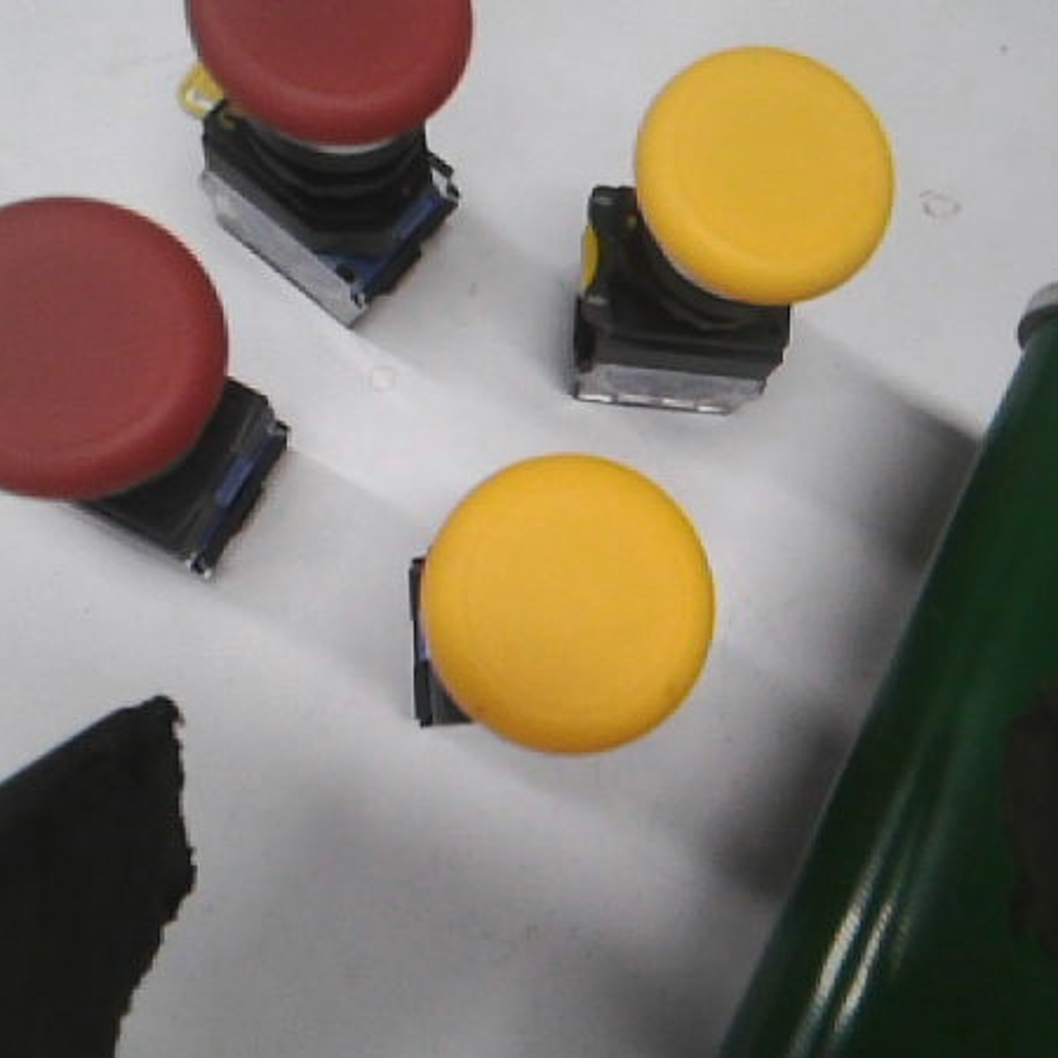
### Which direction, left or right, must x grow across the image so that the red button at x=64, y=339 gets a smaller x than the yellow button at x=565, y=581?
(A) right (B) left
(A) right

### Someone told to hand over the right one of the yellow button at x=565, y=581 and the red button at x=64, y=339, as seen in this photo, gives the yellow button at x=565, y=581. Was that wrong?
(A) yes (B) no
(B) no

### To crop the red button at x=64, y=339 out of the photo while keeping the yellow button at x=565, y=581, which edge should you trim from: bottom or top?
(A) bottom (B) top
(B) top

